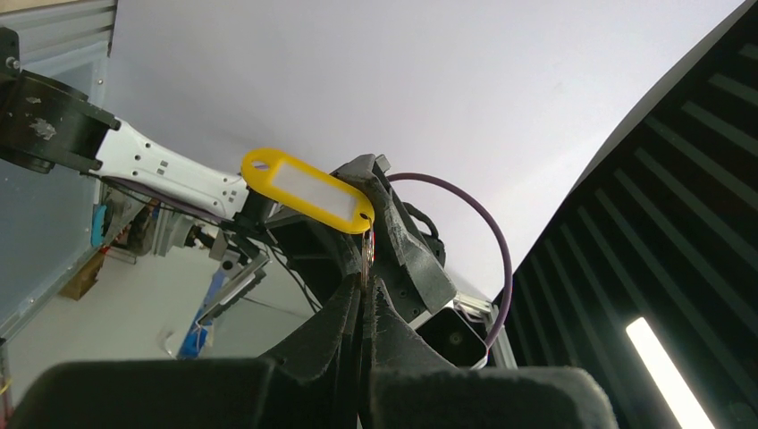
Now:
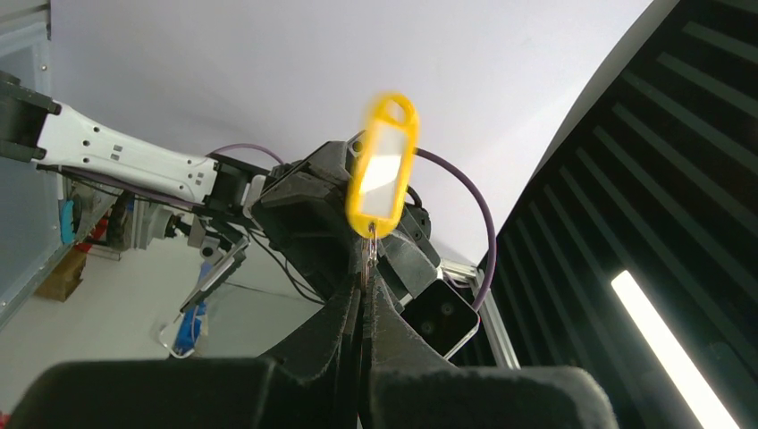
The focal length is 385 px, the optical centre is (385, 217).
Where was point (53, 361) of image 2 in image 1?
[56, 360]
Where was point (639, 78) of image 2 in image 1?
[663, 124]
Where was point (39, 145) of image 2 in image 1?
[97, 157]
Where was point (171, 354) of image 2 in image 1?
[173, 359]
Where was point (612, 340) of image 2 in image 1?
[625, 389]
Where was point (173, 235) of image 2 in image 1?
[193, 245]
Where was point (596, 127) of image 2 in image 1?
[617, 169]
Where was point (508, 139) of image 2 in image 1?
[531, 178]
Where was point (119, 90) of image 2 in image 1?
[164, 106]
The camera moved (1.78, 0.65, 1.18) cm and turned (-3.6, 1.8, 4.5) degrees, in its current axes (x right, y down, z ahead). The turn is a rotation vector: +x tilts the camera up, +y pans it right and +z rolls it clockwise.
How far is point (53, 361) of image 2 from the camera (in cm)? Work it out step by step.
Match in image 1: (56, 360)
Lens distortion: small
Without the rotation = (56, 360) rotated by (3.6, -1.8, -4.5) degrees = (54, 362)
Shift in x = 54 - 53 = 1 px, too small to triangulate
Estimated depth ≈ 208.4 cm
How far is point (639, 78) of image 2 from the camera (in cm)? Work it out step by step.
Match in image 1: (663, 124)
Lens distortion: small
Without the rotation = (663, 124) rotated by (3.6, -1.8, -4.5) degrees = (641, 79)
Shift in x = 641 - 639 = 2 px, too small to triangulate
Estimated depth ≈ 214.3 cm
